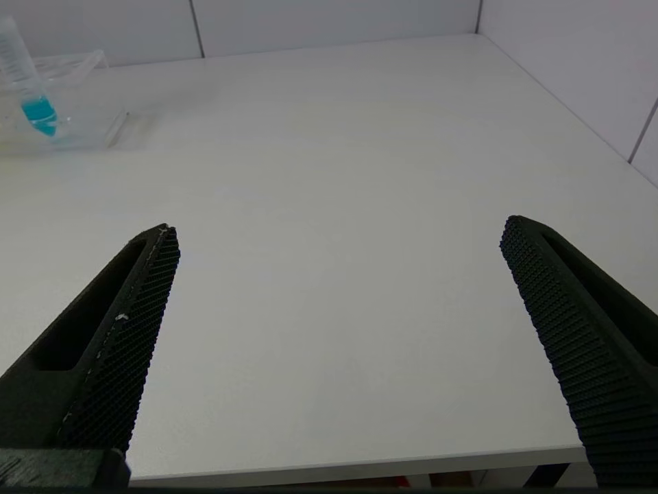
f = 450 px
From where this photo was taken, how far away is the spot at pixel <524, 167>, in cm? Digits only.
41.3
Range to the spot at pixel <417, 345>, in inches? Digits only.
10.8
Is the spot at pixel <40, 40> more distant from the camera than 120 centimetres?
No
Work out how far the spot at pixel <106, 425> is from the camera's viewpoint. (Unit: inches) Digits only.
3.0
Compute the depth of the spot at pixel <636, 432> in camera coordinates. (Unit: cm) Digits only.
7.2
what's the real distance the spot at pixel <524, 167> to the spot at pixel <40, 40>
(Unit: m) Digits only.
0.689
